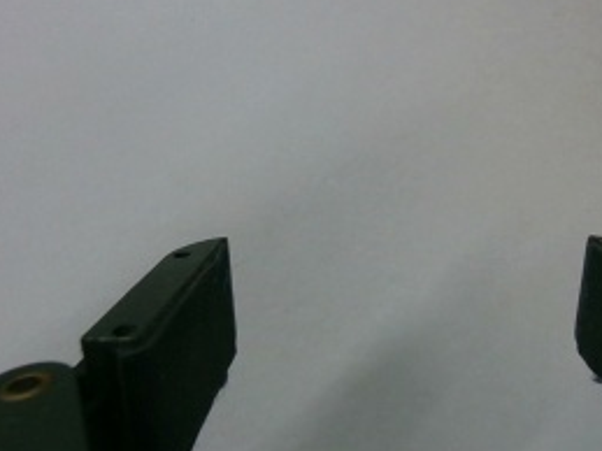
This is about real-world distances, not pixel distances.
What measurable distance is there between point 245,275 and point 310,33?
0.12 meters

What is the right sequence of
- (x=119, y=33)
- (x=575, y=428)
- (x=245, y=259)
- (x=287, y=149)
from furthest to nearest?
(x=119, y=33)
(x=287, y=149)
(x=245, y=259)
(x=575, y=428)

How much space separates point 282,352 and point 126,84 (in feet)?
0.46

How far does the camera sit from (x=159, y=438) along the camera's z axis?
72 mm

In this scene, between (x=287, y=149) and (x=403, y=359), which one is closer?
(x=403, y=359)

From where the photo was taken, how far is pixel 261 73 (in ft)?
0.71

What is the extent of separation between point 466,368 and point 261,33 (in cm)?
16.7

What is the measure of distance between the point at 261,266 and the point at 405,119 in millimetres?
78

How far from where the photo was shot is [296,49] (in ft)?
0.72

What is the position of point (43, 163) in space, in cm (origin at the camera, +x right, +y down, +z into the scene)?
(-9.9, -2.4, 21.0)

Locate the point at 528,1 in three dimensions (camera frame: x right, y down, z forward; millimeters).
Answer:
(101, -99, 212)

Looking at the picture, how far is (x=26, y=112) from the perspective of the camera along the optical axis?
227 millimetres

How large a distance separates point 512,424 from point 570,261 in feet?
0.18

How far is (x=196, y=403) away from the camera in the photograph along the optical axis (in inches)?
3.27

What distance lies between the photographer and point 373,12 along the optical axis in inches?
8.80

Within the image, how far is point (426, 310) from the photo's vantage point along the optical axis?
0.15m

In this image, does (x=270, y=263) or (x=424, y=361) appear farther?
(x=270, y=263)

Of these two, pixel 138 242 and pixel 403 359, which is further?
pixel 138 242

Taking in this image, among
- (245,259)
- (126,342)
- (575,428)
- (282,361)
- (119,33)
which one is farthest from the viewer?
(119,33)

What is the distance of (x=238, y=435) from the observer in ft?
0.47

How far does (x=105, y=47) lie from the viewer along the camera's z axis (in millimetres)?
241

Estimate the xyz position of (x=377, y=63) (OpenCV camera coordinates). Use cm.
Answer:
(3.2, -6.7, 20.7)

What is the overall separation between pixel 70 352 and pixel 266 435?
0.226 feet
